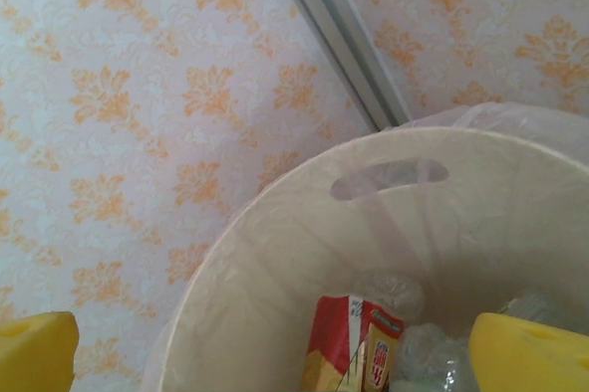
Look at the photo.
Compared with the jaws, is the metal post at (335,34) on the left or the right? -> Looks like right.
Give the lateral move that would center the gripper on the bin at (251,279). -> It's 0.019 m left.
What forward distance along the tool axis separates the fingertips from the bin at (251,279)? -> Close to 0.180 m.
